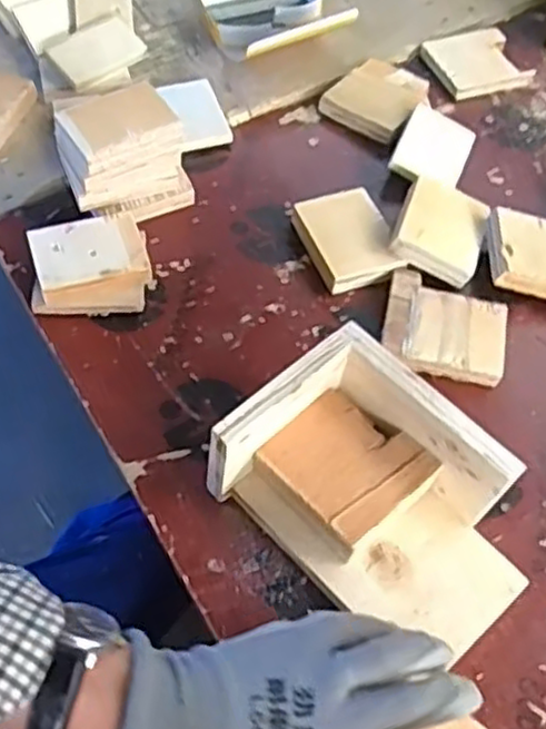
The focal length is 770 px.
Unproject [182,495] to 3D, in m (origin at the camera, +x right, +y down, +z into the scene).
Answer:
(-0.066, 0.094, 0.548)

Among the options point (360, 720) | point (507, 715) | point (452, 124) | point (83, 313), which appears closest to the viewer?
point (360, 720)

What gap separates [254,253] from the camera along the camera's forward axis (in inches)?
26.63

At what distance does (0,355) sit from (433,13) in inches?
33.31

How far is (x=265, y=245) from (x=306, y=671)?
1.258 ft

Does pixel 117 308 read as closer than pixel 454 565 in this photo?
No

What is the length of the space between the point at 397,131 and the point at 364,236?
0.142 m

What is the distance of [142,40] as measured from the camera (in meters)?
0.801

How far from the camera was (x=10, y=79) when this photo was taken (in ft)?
2.407

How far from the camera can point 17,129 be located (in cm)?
71.7

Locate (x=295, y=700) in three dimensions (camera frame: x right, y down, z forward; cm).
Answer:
(0.9, 16.6, 38.9)

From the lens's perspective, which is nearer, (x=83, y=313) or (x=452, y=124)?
(x=83, y=313)

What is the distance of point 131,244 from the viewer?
0.621m

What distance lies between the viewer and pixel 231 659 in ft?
1.324

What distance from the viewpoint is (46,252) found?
611 millimetres

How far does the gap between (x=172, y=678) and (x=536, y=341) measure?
0.410 m

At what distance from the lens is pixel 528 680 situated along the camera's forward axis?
0.508 m

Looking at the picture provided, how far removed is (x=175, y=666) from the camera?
0.391 m

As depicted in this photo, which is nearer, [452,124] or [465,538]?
[465,538]

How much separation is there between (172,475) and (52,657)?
0.699 ft

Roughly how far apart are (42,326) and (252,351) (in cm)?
17.3

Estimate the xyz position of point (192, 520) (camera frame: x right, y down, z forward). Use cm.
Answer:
(-5.8, 10.9, 53.9)

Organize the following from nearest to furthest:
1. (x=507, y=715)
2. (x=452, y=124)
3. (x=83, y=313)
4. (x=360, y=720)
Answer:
(x=360, y=720) → (x=507, y=715) → (x=83, y=313) → (x=452, y=124)
